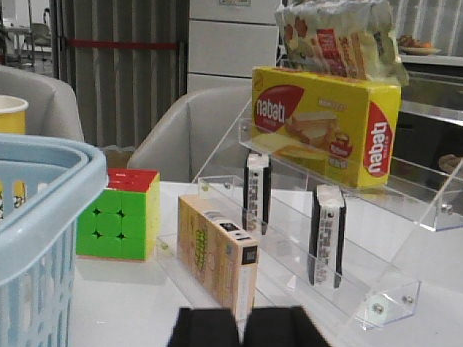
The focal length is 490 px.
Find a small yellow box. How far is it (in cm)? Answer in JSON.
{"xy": [328, 123], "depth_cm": 46.6}
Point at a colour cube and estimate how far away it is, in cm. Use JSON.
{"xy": [119, 227], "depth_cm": 59.2}
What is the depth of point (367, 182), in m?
0.449
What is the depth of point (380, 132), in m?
0.434
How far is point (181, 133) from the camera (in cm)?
110.3
